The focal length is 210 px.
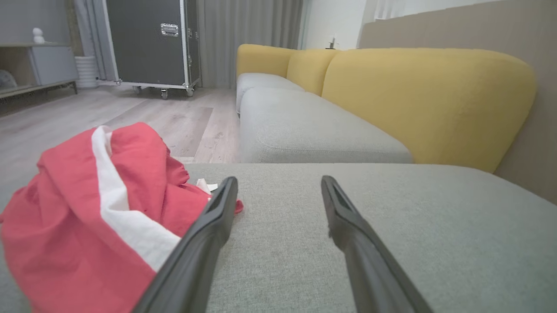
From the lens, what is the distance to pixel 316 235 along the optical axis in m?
0.250

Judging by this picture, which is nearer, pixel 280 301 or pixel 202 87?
pixel 280 301

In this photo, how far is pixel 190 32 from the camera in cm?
232.5

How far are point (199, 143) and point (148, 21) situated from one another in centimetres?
153.8

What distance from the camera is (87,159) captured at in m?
0.187

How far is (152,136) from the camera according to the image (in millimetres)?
251

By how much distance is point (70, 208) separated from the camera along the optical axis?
16.0 centimetres

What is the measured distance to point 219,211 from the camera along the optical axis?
0.267ft

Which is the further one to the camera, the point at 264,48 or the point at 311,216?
the point at 264,48

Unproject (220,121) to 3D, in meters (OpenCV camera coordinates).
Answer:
(-0.497, -0.380, 1.815)

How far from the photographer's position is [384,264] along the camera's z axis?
0.063m

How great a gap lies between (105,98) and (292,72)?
1.952 metres

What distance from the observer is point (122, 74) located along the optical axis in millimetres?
2121

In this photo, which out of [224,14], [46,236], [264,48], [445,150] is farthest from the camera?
[224,14]

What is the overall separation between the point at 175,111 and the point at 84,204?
205.3 cm

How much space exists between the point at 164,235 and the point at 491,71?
879 millimetres

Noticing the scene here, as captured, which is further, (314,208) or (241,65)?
(241,65)

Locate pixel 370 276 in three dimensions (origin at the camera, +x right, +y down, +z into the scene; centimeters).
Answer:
(2.7, 3.2, 6.2)

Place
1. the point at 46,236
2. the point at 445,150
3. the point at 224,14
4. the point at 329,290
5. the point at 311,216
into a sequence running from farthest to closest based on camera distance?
the point at 224,14, the point at 445,150, the point at 311,216, the point at 329,290, the point at 46,236

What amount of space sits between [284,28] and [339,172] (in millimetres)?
3426

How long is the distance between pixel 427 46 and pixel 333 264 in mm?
1334

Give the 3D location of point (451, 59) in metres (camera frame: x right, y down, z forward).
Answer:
(0.563, -0.350, 0.670)

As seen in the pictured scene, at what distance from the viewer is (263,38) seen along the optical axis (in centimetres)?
315.1
